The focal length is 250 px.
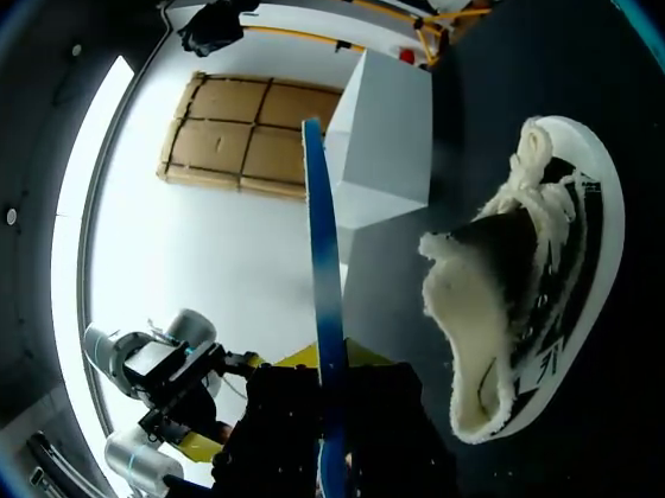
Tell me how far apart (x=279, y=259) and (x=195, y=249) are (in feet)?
1.794

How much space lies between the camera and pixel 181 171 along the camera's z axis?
127.0cm

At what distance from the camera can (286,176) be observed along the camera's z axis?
4.549 ft

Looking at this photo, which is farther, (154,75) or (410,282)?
(154,75)

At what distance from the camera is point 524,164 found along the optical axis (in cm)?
11.2

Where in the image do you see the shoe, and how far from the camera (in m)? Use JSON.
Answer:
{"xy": [513, 292], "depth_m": 0.086}

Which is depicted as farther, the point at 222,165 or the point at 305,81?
the point at 305,81

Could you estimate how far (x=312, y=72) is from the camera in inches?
58.01

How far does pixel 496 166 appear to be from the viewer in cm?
22.5

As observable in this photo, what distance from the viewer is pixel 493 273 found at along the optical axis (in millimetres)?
87

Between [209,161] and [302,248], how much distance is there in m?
0.784

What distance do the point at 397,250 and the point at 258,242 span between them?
1186mm

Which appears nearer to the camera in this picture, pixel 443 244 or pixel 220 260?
pixel 443 244

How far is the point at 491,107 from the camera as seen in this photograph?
0.231 meters

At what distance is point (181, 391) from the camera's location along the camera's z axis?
18.3cm

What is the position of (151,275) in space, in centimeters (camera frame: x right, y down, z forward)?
(-119.4, 17.1, 133.9)

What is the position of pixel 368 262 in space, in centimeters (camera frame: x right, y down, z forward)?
(8.4, 3.2, 58.1)

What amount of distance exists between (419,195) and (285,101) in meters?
1.395
